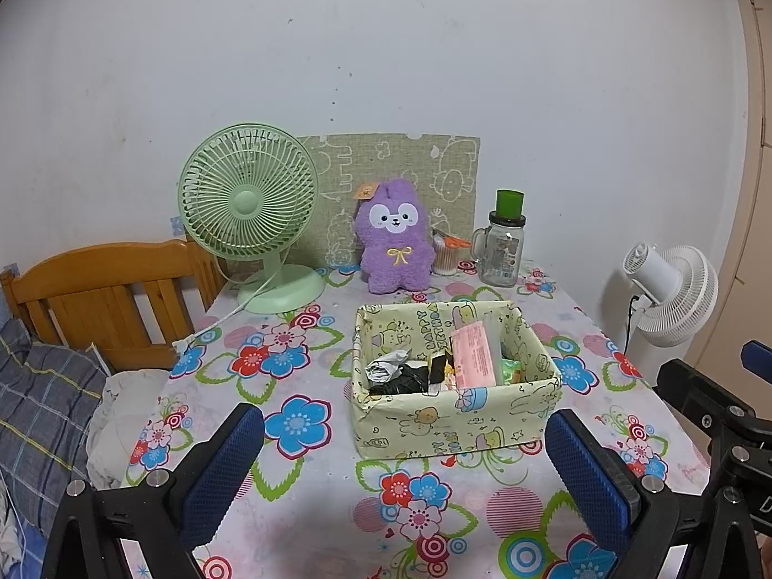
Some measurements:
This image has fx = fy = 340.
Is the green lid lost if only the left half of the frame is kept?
yes
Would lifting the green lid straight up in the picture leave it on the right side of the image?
yes
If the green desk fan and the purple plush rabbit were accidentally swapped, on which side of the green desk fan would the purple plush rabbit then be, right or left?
left
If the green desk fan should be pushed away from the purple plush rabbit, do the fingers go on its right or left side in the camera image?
right
